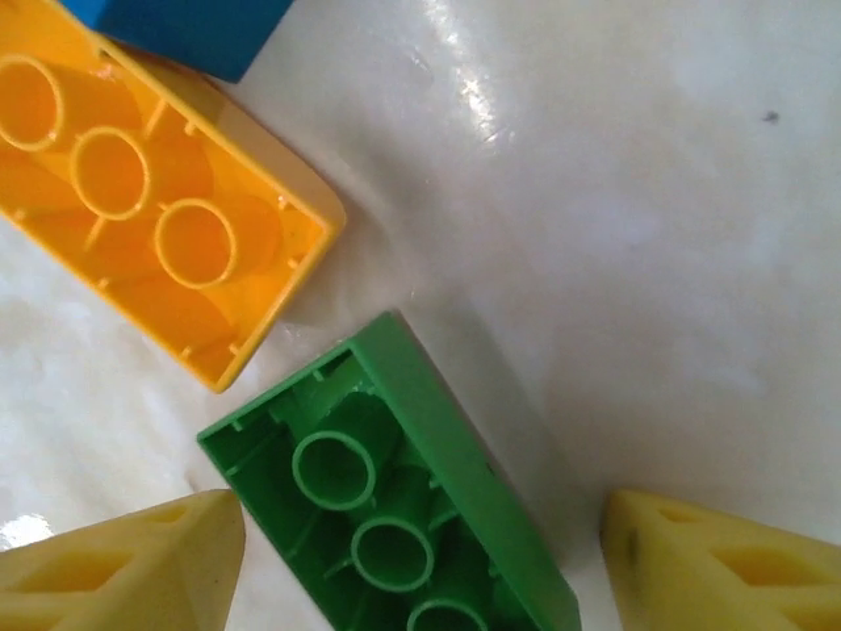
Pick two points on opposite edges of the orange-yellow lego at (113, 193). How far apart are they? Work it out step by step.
Physical span ≈ 3.5 cm
Endpoints: (59, 258), (206, 83)
Span in the image = √((206 - 59)² + (258 - 83)²) = 229 px
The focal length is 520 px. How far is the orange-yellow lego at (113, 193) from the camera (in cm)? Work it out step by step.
Distance from the camera = focal length · physical span / span in the image = 520 · 3.5 / 229 = 7.9 cm
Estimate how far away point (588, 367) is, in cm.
8.8
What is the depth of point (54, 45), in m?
0.086
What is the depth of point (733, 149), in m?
0.076
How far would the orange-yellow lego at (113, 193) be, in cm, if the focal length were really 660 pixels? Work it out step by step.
Distance from the camera = focal length · physical span / span in the image = 660 · 3.5 / 229 = 10.1 cm
